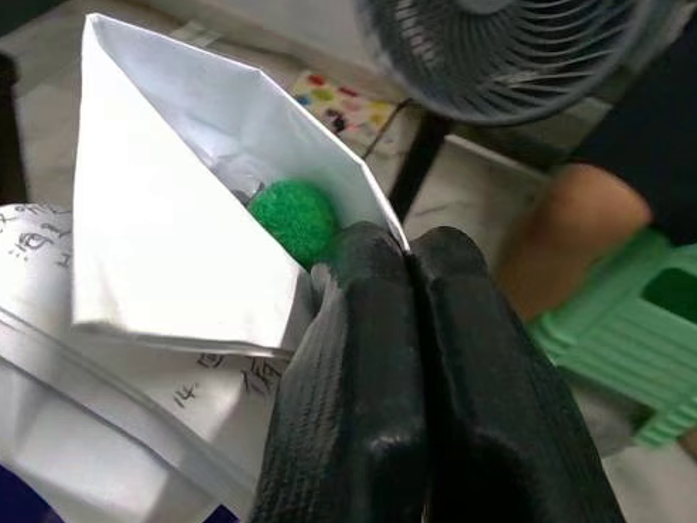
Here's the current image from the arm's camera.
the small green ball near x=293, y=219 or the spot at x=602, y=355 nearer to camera small green ball near x=293, y=219
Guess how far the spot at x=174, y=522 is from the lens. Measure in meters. 0.098
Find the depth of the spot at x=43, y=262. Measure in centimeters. 9.8
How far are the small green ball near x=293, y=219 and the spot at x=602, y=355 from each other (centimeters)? 97.9
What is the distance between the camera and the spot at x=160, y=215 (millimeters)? 87
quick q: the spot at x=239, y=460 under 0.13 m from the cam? yep
